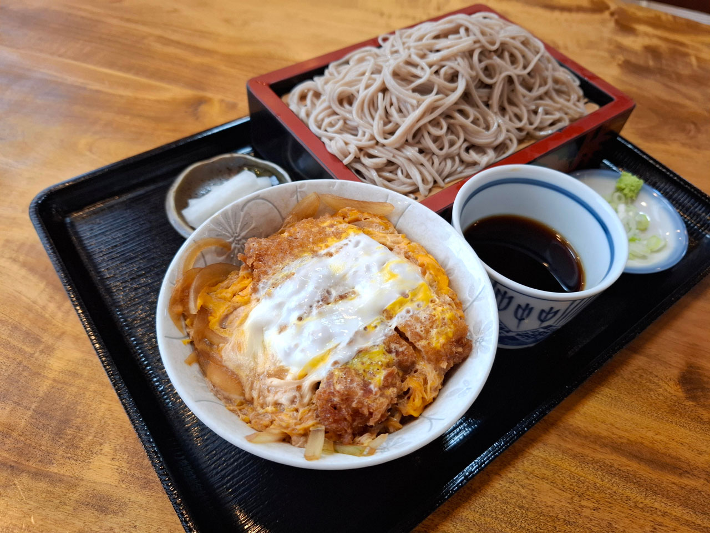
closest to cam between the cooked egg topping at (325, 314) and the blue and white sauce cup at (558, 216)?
the cooked egg topping
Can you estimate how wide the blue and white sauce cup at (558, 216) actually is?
~0.081 meters
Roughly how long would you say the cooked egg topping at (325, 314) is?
~0.077 meters
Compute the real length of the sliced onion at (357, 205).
~0.035 meters
